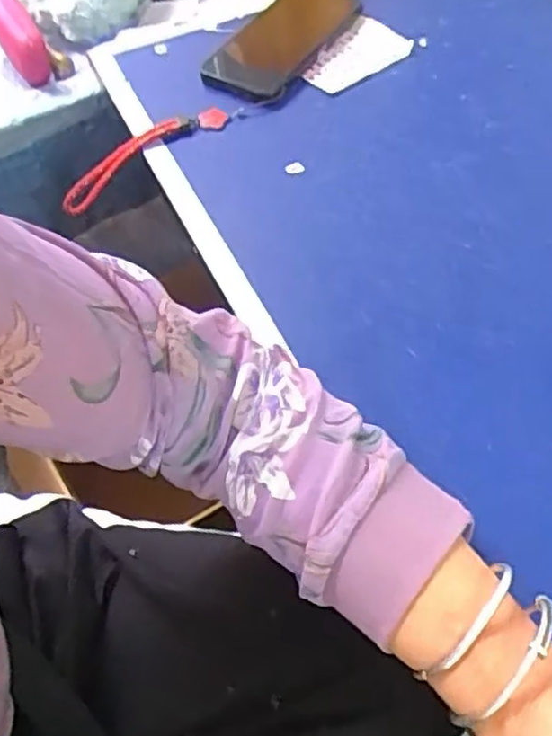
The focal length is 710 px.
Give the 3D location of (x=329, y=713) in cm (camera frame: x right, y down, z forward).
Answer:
(3.3, 21.1, 43.0)

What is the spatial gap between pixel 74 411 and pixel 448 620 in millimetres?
189

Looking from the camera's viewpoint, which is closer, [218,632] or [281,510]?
[281,510]

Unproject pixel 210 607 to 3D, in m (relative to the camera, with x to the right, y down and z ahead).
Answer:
(-0.041, 0.151, 0.445)

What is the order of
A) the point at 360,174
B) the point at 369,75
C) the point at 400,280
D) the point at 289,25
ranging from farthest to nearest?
the point at 289,25 → the point at 369,75 → the point at 360,174 → the point at 400,280

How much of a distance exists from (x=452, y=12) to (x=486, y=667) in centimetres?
59.4

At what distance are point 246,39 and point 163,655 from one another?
0.72m

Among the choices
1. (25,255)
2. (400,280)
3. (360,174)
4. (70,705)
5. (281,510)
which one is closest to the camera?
(25,255)

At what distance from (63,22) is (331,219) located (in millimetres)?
362

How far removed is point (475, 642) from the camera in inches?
11.88

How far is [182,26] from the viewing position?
67.0 centimetres

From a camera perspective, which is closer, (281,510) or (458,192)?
(281,510)

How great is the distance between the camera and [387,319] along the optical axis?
0.48 m

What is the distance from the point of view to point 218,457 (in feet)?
1.20

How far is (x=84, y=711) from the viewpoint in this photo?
0.44 meters

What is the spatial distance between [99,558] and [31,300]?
0.25 metres

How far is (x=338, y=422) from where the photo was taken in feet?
1.20

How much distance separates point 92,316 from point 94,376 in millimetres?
27

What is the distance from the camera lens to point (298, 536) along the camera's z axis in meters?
0.35

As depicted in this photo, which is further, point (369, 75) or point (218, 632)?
point (369, 75)

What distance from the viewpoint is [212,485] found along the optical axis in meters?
0.37

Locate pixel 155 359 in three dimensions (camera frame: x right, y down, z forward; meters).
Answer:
(-0.057, -0.004, 0.338)

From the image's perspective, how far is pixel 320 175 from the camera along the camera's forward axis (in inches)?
21.95
